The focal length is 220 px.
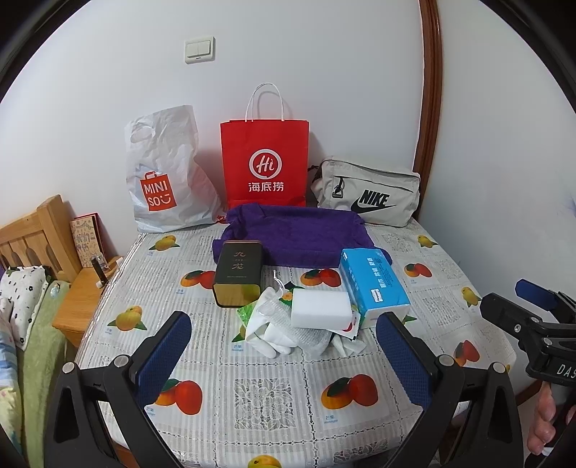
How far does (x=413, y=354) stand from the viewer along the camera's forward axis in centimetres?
7.1

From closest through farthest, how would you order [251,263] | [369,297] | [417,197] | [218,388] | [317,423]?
[317,423], [218,388], [369,297], [251,263], [417,197]

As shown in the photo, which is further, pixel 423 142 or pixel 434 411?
pixel 423 142

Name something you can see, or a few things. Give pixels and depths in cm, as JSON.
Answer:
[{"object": "white plastic bag", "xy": [162, 180], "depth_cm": 44.4}, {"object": "red paper bag", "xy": [265, 162], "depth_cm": 54.7}, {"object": "dark tin", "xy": [238, 274], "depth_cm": 35.7}, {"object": "grey pouch", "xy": [367, 194], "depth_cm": 59.4}]

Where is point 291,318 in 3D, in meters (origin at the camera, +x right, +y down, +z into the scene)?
(0.010, 0.097, 0.302)

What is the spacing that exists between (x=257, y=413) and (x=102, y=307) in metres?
0.372

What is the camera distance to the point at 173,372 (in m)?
0.262

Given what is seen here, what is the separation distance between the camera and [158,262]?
1.497 ft

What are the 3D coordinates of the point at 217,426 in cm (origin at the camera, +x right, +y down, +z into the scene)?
(-8.5, 22.7, 20.8)

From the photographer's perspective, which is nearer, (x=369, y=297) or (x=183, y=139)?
(x=369, y=297)

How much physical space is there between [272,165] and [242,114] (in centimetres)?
20.6

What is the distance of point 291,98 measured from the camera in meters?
0.557

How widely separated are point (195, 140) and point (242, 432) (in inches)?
22.98

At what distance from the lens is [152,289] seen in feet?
1.285

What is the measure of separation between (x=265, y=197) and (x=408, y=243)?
16.87 inches

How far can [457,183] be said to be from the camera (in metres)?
0.574

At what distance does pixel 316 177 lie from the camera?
2.221 feet

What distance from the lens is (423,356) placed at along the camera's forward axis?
0.067 metres
